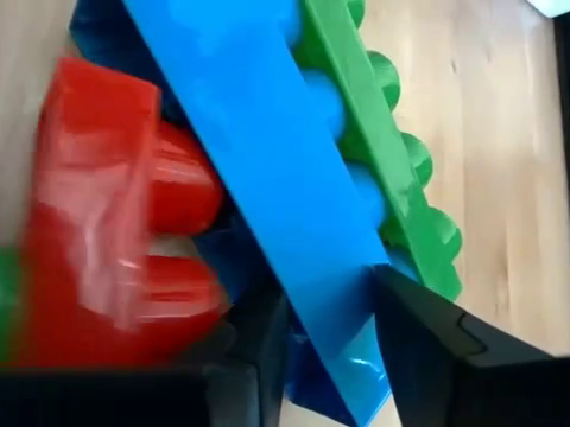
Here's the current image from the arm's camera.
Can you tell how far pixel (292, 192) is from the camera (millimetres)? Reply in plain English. From the viewpoint of this photo, pixel (292, 192) is 89 millimetres away.
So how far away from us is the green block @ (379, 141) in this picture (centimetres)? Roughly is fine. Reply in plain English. In camera coordinates, the green block @ (379, 141) has a depth of 10 centimetres.
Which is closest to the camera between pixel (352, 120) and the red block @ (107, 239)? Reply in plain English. Of pixel (352, 120) and the red block @ (107, 239), nearest the camera position is the red block @ (107, 239).
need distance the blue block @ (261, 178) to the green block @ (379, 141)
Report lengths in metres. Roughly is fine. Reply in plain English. Going straight from the blue block @ (261, 178) to the green block @ (379, 141) covers 0.04 metres.
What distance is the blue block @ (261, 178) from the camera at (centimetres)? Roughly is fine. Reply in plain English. Seen from the camera, the blue block @ (261, 178) lies at a depth of 9 centimetres.
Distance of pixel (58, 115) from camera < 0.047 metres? No
